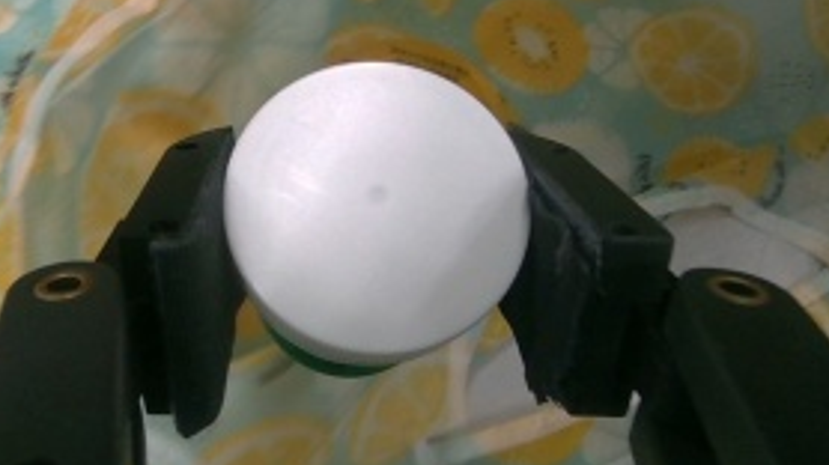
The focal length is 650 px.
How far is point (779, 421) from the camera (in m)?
0.049
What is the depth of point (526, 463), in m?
0.209
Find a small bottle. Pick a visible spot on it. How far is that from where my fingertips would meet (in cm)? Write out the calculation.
Where the fingertips would meet: at (350, 216), depth ≈ 10.8 cm
Small bottle: at (377, 207), depth ≈ 7.7 cm
Forward = object depth − fingertip depth = 7.7 − 10.8 = -3.1 cm
Right of the fingertips ≈ 0.2 cm
Down from the fingertips ≈ 0.0 cm
Total distance = √(forward² + right² + down²) = √((-3.1)² + 0.2² + 0.0²) = 3.1 cm
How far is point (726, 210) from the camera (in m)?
0.244
